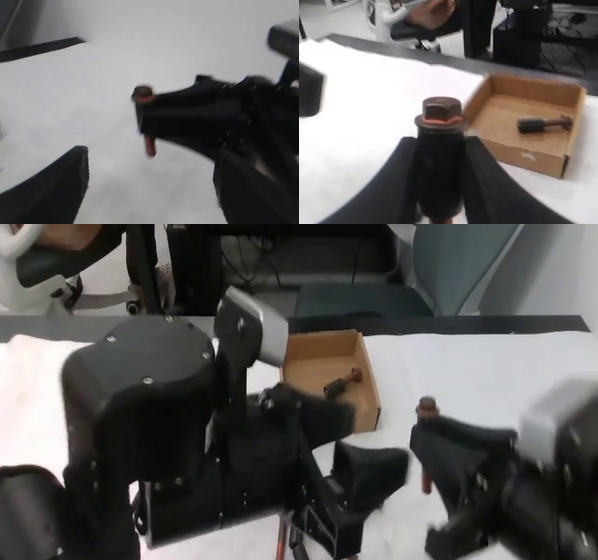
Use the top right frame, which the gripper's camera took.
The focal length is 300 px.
### Before the grasp: does the cardboard box near <537, 152> fit within a 7 cm grip aperture? Answer yes or no.
no

### Which has the larger distance to the camera, the cardboard box near <537, 152> or the copper-coloured bolt near <441, 110>? Tell me briefly.
The cardboard box is further away.

